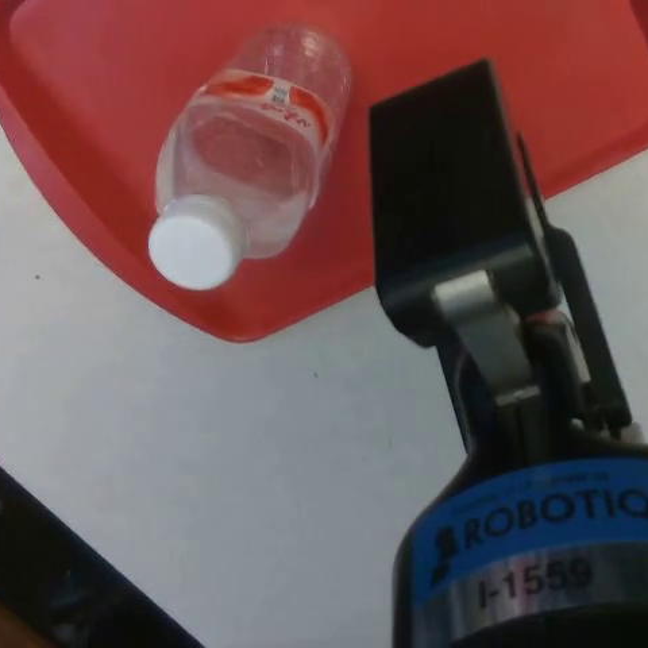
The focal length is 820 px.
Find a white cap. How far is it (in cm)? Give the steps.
Position in the image: (197, 239)
Opposite edges: (176, 284), (219, 198)
Size in the image = √((219 − 176)² + (284 − 198)²) = 96 px
Actual size ≈ 3.5 cm
Distance = focal length × actual size / size in the image = 820 × 3.5 / 96 = 29.9 cm
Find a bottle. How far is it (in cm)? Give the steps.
Position in the image: (246, 154)
Opposite edges: (170, 131), (322, 184)
Size in the image = √((322 − 170)² + (184 − 131)²) = 161 px
Actual size ≈ 6.6 cm
Distance = focal length × actual size / size in the image = 820 × 6.6 / 161 = 33.6 cm
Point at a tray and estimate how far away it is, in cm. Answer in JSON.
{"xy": [89, 80], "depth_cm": 49.3}
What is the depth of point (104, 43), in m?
0.480
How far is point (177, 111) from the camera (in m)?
0.500
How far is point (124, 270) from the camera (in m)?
0.542
